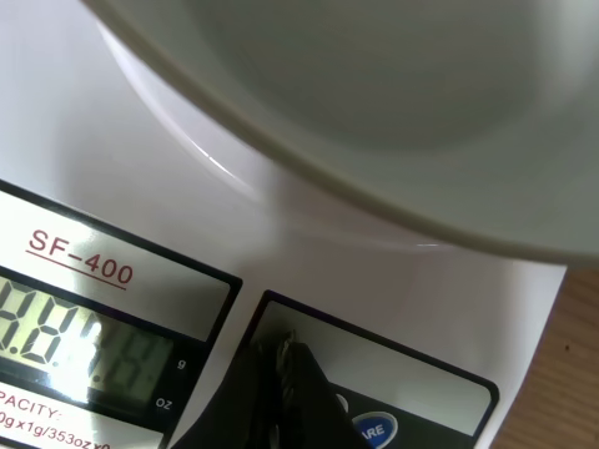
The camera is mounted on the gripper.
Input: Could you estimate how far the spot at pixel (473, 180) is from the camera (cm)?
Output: 10 cm
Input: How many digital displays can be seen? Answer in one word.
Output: One
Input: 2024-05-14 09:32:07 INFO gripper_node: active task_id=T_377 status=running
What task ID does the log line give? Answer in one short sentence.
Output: The task ID is T_377.
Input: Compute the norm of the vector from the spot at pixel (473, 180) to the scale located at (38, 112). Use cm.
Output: 10 cm
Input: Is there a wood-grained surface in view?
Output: Yes, there is.
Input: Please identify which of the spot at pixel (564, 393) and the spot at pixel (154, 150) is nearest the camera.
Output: the spot at pixel (154, 150)
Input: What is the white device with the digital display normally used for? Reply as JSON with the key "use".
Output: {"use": "weighing things"}
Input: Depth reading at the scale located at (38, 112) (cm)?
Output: 8 cm
